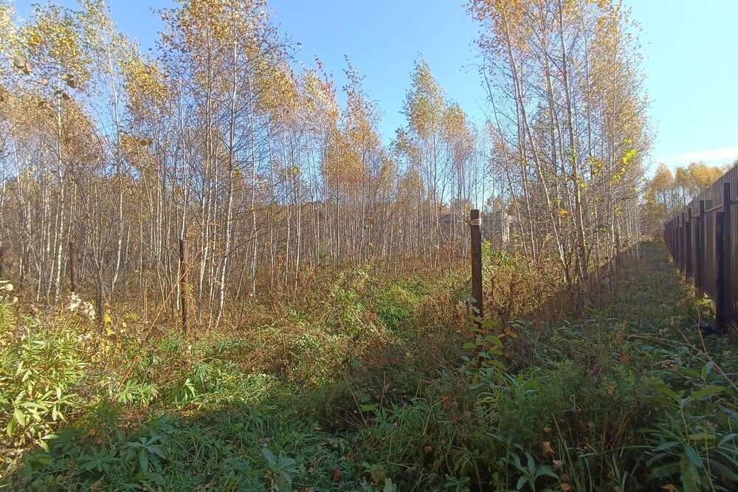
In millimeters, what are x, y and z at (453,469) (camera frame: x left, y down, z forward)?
(-422, 1116, 1808)

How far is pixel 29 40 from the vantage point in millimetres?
6066

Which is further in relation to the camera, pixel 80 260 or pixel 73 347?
pixel 80 260

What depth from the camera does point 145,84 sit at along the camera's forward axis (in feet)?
22.7

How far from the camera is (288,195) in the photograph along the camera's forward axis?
9.15m

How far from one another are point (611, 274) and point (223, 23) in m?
6.52

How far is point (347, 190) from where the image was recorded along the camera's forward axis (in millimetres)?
12078

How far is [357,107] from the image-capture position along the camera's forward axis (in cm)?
1078

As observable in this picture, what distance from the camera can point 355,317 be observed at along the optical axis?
4.80 metres

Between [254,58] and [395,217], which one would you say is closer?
[254,58]

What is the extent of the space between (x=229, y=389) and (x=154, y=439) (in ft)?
3.74

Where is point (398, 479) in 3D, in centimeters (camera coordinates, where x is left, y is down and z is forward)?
(-16, 122, 190)

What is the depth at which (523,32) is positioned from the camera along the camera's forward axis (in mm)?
5531

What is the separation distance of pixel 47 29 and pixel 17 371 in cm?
745

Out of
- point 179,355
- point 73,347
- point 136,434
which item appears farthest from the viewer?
point 179,355

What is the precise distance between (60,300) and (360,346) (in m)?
4.14

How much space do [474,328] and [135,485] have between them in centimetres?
217

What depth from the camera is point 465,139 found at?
1450 centimetres

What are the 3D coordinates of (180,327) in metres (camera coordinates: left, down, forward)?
(2.34, 1.01, 4.50)

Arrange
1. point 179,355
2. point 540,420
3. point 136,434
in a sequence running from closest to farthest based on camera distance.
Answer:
1. point 540,420
2. point 136,434
3. point 179,355

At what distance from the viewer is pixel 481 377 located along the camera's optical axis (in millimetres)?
2203

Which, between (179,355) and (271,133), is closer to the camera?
(179,355)

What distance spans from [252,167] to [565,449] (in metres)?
6.82
